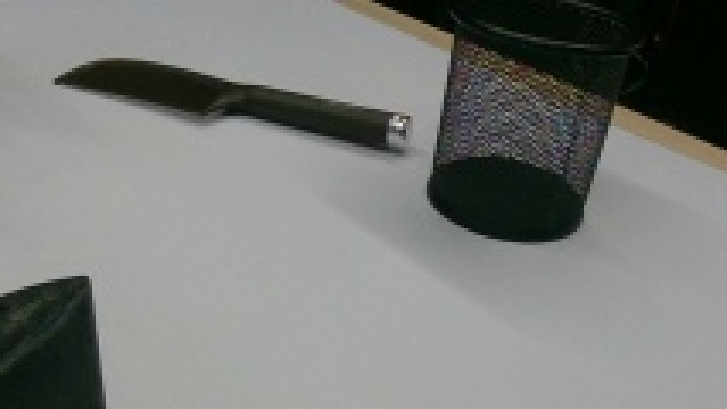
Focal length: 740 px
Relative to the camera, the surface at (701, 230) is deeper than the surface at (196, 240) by 5.8 centimeters.
